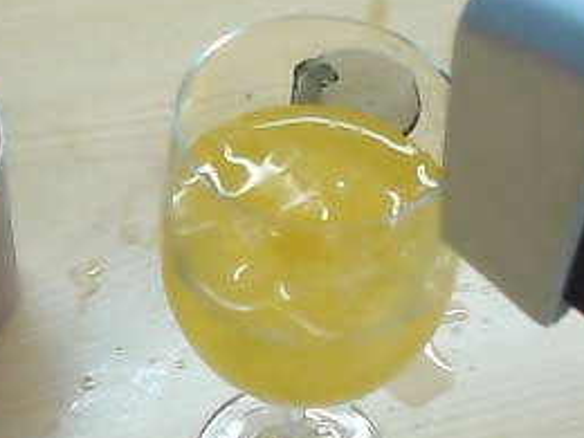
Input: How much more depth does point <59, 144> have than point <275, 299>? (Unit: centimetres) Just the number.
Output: 23.9
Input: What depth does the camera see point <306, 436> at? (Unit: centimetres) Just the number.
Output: 38.8
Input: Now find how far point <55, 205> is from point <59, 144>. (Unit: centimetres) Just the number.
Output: 3.6
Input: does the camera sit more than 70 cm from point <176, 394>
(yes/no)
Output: No.
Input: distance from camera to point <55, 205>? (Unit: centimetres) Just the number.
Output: 45.3
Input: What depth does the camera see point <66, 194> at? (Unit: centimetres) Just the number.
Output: 45.7
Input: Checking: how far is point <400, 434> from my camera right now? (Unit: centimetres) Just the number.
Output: 39.4
